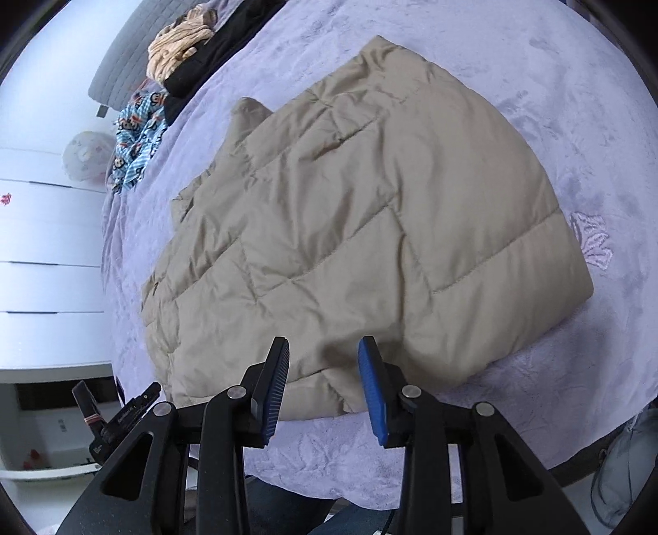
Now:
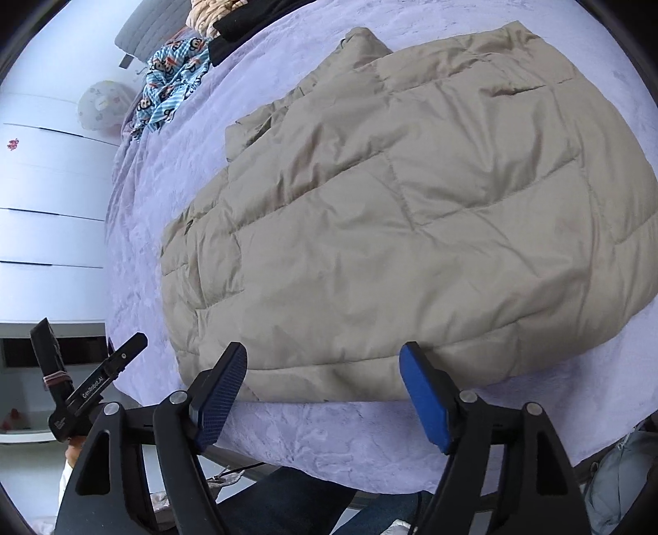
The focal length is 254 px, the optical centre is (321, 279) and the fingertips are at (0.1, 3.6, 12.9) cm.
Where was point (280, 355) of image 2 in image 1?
[204, 388]
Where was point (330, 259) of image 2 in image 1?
[213, 324]
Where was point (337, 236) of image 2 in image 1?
[218, 306]
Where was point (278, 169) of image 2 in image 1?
[188, 254]
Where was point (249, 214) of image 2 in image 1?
[179, 287]
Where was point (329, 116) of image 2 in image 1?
[209, 209]
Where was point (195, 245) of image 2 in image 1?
[157, 305]
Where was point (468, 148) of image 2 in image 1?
[281, 229]
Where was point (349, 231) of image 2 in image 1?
[224, 303]
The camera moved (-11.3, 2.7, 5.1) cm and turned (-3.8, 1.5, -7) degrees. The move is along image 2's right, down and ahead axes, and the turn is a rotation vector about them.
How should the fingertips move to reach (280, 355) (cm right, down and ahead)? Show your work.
Same point in image 1: (204, 388)
Lens distortion: too large to triangulate
Depth by eye ≈ 18.8 cm
Right of the camera ≈ -3.2 cm
Down from the camera ≈ 5.8 cm
From the fingertips = (right, down, depth) - fingertips = (-3.2, 5.8, 18.8) - (0.1, 3.6, 12.9) = (-3.3, 2.2, 5.9) cm
Would the fingertips close on that exact spot? no
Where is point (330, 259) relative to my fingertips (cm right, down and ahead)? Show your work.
Same point in image 1: (213, 324)
Lens distortion: too large to triangulate
Depth by eye ≈ 16.7 cm
Right of the camera = (x - centre x) · depth / focal length = (330 - 321) · 16.7 / 254 = 0.6 cm
Down from the camera = (y - centre y) · depth / focal length = (259 - 279) · 16.7 / 254 = -1.3 cm
From the fingertips = (right, down, depth) - fingertips = (0.6, -1.3, 16.7) - (0.1, 3.6, 12.9) = (0.5, -4.9, 3.8) cm
Would the fingertips close on that exact spot? no
